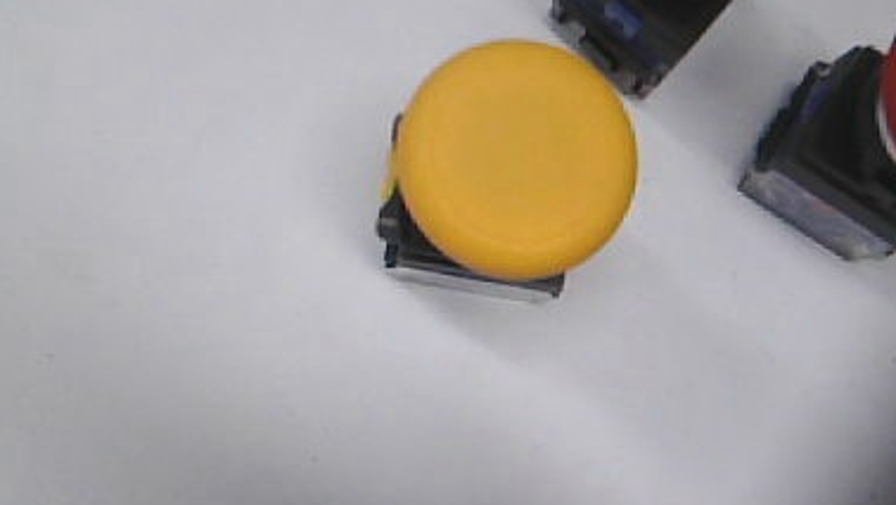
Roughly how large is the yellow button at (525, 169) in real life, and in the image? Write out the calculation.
Real size ≈ 3.8 cm
Opposite edges: (443, 67), (592, 252)
Size in pixels = sqrt((592 - 443)^2 + (252 - 67)^2) = 238 px
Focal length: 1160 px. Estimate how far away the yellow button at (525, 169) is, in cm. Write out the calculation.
Depth = focal length * real size / size in pixels = 1160 * 3.8 / 238 = 18.5 cm
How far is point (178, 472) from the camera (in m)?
0.24
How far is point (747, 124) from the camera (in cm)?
27.2
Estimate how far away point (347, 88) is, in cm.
25.6
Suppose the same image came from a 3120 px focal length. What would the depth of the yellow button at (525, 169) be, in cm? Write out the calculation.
Depth = focal length * real size / size in pixels = 3120 * 3.8 / 238 = 49.8 cm
